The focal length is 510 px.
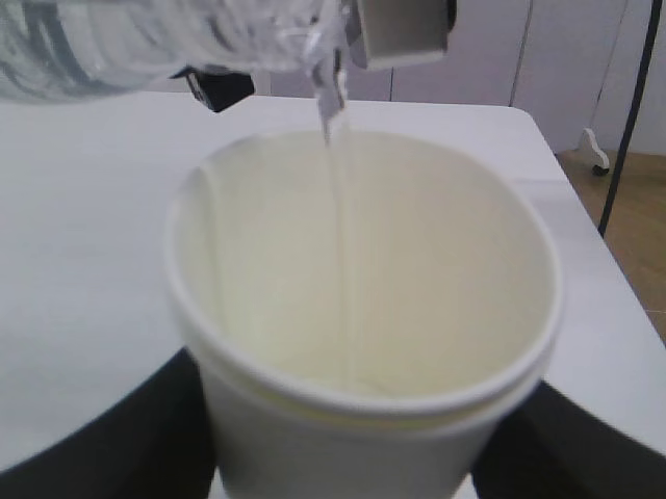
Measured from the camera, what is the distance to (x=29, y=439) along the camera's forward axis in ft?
0.70

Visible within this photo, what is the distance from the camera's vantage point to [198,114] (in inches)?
21.47

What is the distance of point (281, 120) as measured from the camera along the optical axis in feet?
1.76

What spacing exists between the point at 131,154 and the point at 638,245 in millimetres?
1797

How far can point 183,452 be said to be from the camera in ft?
0.30

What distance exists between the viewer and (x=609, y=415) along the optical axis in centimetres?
23.0

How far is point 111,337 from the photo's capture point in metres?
0.27

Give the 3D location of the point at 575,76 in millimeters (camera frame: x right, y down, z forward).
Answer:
(932, -601, 1984)

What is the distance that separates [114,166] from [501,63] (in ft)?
5.88

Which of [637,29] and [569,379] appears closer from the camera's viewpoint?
[569,379]

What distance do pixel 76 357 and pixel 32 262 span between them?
9.8cm

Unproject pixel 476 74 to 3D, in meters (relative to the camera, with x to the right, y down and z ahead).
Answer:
(0.538, -0.597, 1.938)

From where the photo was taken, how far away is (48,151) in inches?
18.09

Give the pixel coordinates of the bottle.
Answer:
[136, 43]

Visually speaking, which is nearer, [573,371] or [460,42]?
[573,371]

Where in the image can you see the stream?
(335, 156)

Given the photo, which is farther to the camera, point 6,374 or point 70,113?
point 70,113

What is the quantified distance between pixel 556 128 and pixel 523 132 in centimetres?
178.2

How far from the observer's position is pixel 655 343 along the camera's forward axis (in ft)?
0.88
